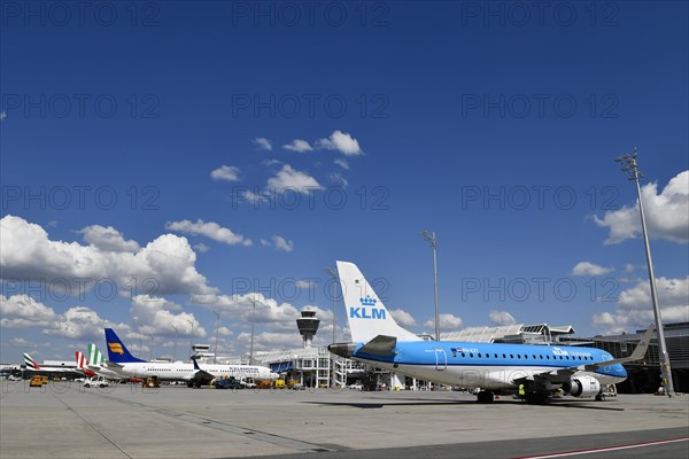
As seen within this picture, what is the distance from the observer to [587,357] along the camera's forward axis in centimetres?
4194

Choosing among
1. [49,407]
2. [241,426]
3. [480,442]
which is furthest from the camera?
[49,407]

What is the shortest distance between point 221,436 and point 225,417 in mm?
7306

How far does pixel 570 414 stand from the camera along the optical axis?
25.3m

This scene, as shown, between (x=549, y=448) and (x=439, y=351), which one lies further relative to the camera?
(x=439, y=351)

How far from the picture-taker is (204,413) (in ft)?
78.3

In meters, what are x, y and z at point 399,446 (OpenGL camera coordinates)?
(1.39, -5.53, -13.32)

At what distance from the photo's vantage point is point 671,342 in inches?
2965

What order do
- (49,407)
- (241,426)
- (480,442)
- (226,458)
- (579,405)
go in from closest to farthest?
(226,458) < (480,442) < (241,426) < (49,407) < (579,405)

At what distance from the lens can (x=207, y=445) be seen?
520 inches

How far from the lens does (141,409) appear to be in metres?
26.9

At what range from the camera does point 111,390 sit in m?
61.2

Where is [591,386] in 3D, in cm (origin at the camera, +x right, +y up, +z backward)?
(1560, -988, -3306)

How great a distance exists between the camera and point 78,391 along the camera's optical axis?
56.2 meters

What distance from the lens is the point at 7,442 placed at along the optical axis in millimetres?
13352

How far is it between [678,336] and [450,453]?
7767cm

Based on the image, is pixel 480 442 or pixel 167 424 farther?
pixel 167 424

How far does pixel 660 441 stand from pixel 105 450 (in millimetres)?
14786

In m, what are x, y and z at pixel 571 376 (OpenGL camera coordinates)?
(14.61, -9.51, -33.78)

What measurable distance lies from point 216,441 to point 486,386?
79.8 feet

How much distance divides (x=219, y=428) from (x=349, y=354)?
11.2m

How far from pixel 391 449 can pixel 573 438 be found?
19.6ft

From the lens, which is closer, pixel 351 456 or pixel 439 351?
pixel 351 456
